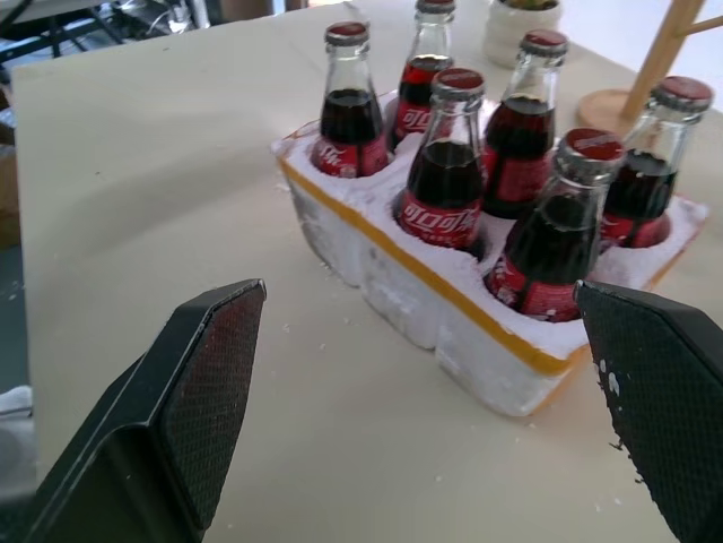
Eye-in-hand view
<question>depth of the spot at pixel [463, 286]
[A] 78.7 inches [B] 38.8 inches [C] 19.1 inches [D] 9.4 inches</question>
<answer>D</answer>
<question>What is the depth value of the spot at pixel [48, 382]?
[A] 22.8 inches [B] 13.1 inches</question>
<answer>B</answer>
<question>What's the distance to the spot at pixel [198, 317] from the camera position?
[A] 3.0 inches [B] 1.6 inches [C] 0.5 inches [D] 0.9 inches</question>
<answer>A</answer>
<question>Could you estimate how far the spot at pixel [522, 89] is from the camera?
[A] 71.4 inches [B] 38.1 inches [C] 10.9 inches [D] 20.4 inches</question>
<answer>C</answer>
<question>Depth reading at the spot at pixel [530, 146]?
[A] 5.7 inches [B] 22.1 inches [C] 43.6 inches [D] 11.2 inches</question>
<answer>D</answer>
